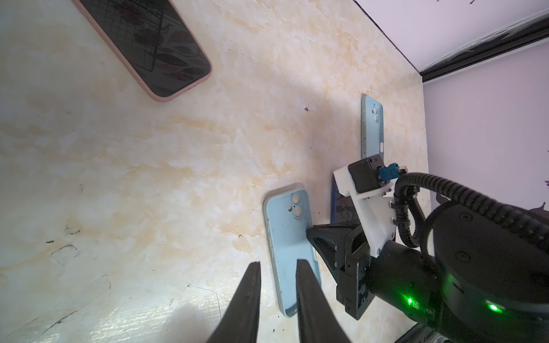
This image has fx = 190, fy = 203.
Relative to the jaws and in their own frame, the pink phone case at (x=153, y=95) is 11.8 cm to the left, 6.0 cm up and 13.0 cm forward.
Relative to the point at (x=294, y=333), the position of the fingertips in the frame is higher.
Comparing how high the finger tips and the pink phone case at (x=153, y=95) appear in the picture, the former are lower.
